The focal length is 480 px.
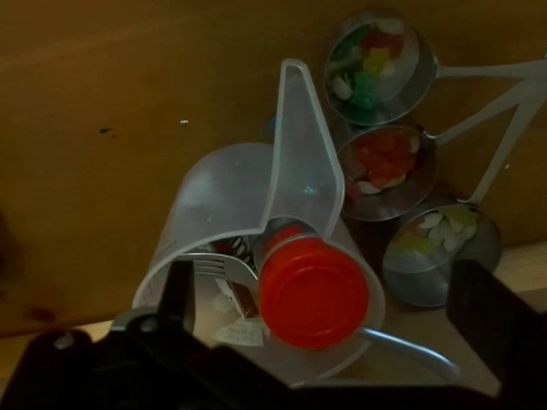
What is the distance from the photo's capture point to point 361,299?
0.23m

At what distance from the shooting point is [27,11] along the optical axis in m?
0.27

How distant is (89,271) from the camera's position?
389 millimetres

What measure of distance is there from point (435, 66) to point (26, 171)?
281 millimetres

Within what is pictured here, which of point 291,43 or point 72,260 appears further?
point 72,260

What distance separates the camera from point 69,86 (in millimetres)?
300

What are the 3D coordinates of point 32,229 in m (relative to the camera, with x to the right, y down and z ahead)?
(-0.191, 0.019, 0.361)

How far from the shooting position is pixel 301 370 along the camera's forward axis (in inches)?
12.28

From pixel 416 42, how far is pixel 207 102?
13.3 cm

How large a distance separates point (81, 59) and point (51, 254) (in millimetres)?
170

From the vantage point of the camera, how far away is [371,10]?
11.38 inches

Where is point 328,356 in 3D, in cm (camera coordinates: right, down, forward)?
(3.4, 9.7, 30.5)

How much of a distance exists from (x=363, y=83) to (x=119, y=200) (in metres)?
0.19

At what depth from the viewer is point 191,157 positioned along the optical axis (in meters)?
0.34

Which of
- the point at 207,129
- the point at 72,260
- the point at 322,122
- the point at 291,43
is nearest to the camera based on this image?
the point at 322,122

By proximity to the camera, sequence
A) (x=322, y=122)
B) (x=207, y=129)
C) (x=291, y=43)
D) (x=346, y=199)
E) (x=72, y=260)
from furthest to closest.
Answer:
1. (x=72, y=260)
2. (x=346, y=199)
3. (x=207, y=129)
4. (x=291, y=43)
5. (x=322, y=122)

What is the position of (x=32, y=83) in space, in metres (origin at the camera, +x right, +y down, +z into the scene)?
(-0.156, -0.078, 0.297)

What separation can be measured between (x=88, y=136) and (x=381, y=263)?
0.23m

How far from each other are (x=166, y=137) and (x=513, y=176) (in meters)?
0.26

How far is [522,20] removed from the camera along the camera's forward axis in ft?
0.99

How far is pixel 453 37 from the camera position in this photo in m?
0.30

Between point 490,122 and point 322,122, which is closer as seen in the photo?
point 322,122

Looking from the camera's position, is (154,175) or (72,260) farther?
(72,260)
